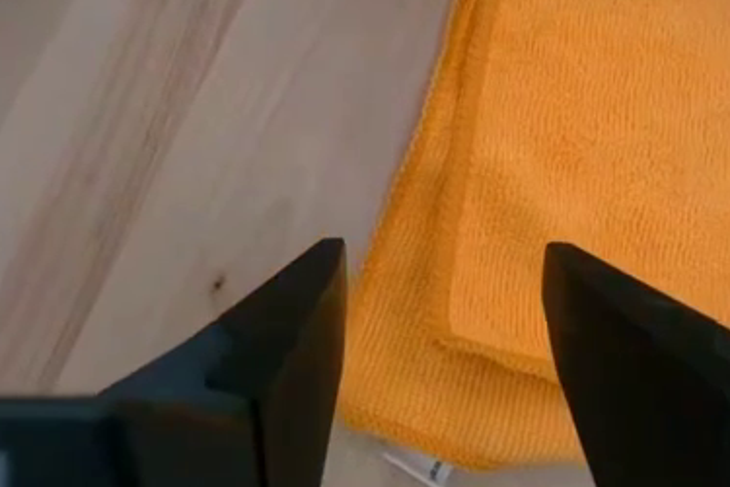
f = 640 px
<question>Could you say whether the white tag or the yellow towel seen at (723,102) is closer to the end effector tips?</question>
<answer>The white tag</answer>
